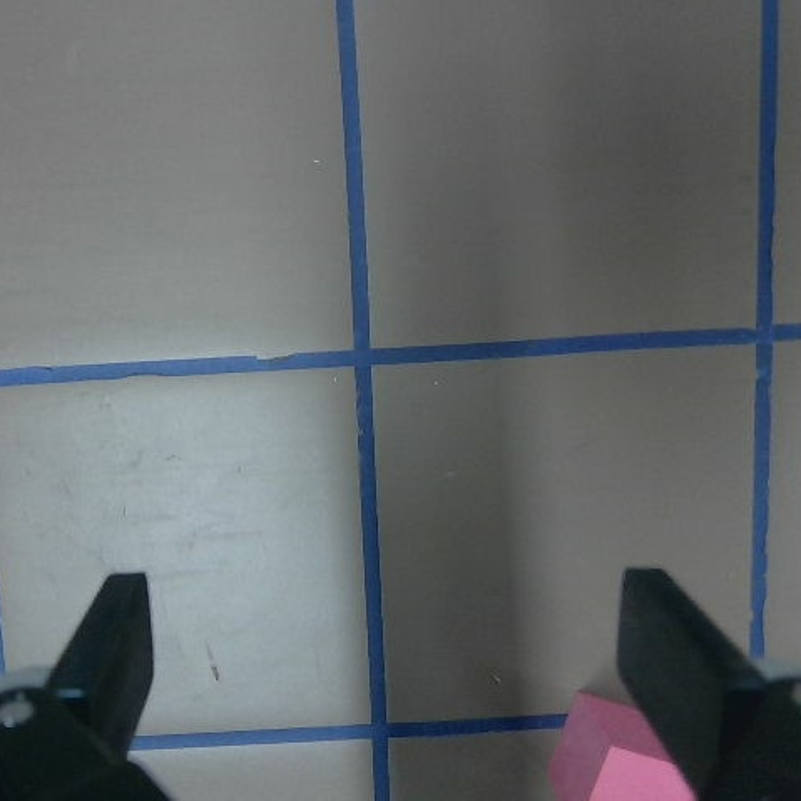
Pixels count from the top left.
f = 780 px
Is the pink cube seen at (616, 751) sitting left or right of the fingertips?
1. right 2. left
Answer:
1.
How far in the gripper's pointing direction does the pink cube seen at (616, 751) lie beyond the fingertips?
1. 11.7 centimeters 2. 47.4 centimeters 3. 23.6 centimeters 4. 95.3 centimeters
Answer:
3.
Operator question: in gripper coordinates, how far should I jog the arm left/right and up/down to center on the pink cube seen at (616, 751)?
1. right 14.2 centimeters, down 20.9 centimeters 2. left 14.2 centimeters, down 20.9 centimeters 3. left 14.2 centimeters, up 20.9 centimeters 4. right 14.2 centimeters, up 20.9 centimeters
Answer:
1.
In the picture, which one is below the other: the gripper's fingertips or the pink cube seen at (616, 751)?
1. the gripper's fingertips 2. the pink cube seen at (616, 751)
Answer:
2.
